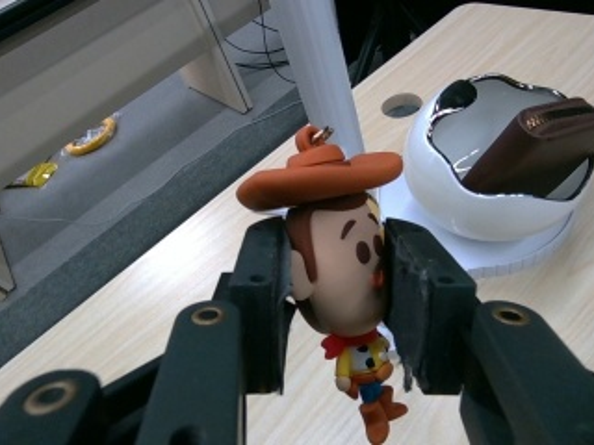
**How far into the scene is the surface at (x=576, y=210), counting from the camera? Measure in mm. Digits only.**
319

**Check if the surface at (x=62, y=366) is closer to camera than the small cowboy figure keychain located at (x=346, y=251). Answer yes or no.**
No

**distance camera the surface at (x=160, y=69)
Measure in mm. Digits only.**
1553

**Say how far the surface at (x=576, y=210) is from the small cowboy figure keychain located at (x=346, y=251). Measure in mm. Digits only.**
312

